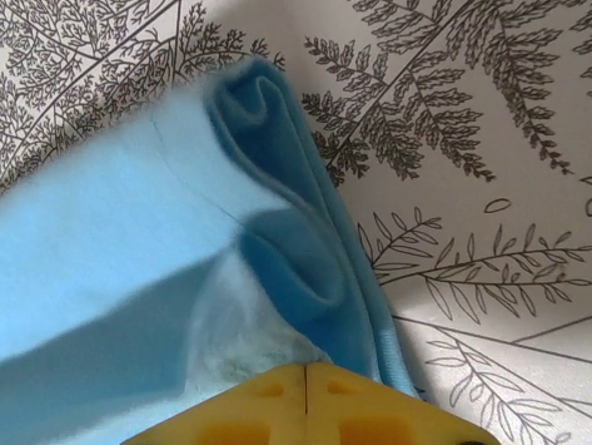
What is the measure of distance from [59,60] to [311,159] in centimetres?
9.1

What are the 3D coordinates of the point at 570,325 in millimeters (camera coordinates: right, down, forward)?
(52, 19, 92)

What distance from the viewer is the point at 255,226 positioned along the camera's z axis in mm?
115

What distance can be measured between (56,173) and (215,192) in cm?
6.2

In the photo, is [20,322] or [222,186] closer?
[222,186]

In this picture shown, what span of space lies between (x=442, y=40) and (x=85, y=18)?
0.102m

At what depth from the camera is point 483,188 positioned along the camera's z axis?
9.4 cm

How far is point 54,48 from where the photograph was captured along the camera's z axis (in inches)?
5.75

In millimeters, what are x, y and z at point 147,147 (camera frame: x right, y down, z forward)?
(-37, -19, 121)

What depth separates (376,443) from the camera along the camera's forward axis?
73mm

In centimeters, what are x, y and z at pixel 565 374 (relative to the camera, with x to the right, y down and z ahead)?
(5.2, 2.9, 9.5)

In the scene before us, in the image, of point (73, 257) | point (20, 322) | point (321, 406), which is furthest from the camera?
point (20, 322)

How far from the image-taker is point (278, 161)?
0.111 m

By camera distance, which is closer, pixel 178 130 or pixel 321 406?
pixel 321 406

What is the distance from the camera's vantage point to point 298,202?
0.109m

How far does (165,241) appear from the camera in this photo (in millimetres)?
135

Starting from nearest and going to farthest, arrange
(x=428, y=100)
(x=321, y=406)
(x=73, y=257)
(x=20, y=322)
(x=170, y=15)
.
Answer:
(x=321, y=406)
(x=428, y=100)
(x=170, y=15)
(x=73, y=257)
(x=20, y=322)

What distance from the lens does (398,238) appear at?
0.345ft

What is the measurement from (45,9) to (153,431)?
0.132 m

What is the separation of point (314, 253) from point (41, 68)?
109 mm

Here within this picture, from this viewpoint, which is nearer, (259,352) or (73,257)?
(259,352)

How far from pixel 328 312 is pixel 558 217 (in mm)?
51

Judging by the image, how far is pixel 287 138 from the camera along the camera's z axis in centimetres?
11.0
